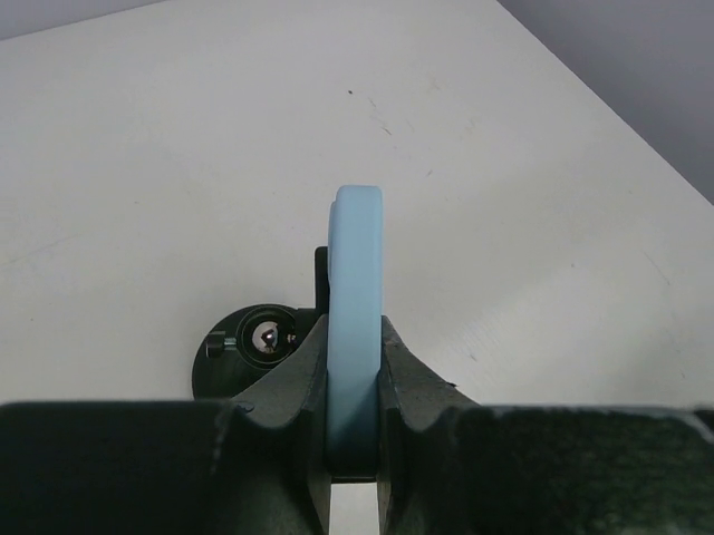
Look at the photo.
Comparing point (600, 255) and the blue phone near (357, 239), the smaller distance from the camera belongs to the blue phone near (357, 239).
The 3D distance between the blue phone near (357, 239) and point (600, 255) comes to 411 mm.
The camera sees point (61, 132) at a depth of 405 mm.
The picture puts point (5, 330) at a depth of 329 mm.
Point (132, 372) sits 331 mm from the camera.
The actual distance between point (132, 372) and point (61, 132) is close to 245 mm.
Point (374, 304) appears at a camera distance of 103 mm.
The distance separating point (5, 330) and point (604, 242) is roughly 540 mm.
